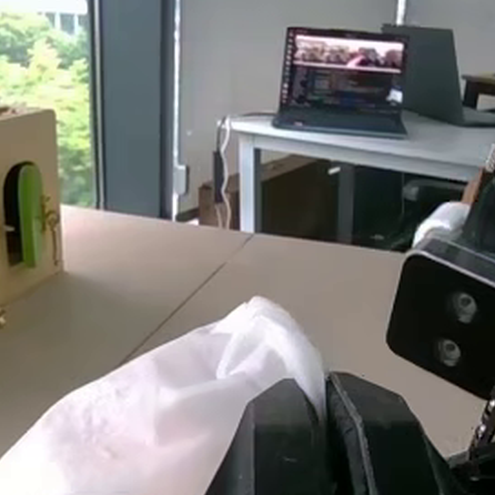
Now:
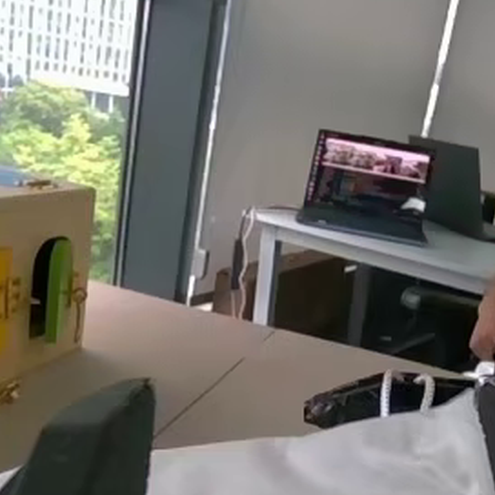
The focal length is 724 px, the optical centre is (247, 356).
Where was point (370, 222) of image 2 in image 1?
[348, 120]
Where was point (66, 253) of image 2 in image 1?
[33, 178]
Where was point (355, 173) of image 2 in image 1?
[329, 70]
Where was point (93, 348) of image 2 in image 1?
[75, 270]
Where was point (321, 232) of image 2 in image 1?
[298, 134]
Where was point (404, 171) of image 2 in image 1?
[379, 63]
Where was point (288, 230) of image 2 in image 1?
[265, 136]
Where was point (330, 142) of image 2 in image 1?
[299, 40]
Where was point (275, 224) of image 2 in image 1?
[252, 132]
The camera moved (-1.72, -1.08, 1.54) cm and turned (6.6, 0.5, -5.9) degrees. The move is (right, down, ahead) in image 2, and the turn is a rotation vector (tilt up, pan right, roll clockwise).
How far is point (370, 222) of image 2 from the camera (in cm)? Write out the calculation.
In image 1: (348, 120)
Lens distortion: small
Corrected for the turn = (348, 120) rotated by (-6.6, -0.5, 5.9) degrees = (358, 220)
Parallax in x = 358 - 370 = -12 px
Pixels from centre = 358 - 247 = 111 px
Depth = (focal length × move right - pixels from centre × move ahead) / parallax = (724 × (-1.72) - 111 × 1.54) / (-12) = (-1245.28 - 170.94) / (-12) = -1416.22 / (-12) = 118.0 cm
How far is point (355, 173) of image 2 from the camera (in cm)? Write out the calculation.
In image 1: (329, 70)
Lens distortion: small
Corrected for the turn = (329, 70) rotated by (-6.6, -0.5, 5.9) degrees = (343, 172)
Parallax in x = 343 - 355 = -12 px
Pixels from centre = 343 - 247 = 96 px
Depth = (focal length × move right - pixels from centre × move ahead) / parallax = (724 × (-1.72) - 96 × 1.54) / (-12) = (-1245.28 - 147.84) / (-12) = -1393.12 / (-12) = 116.1 cm
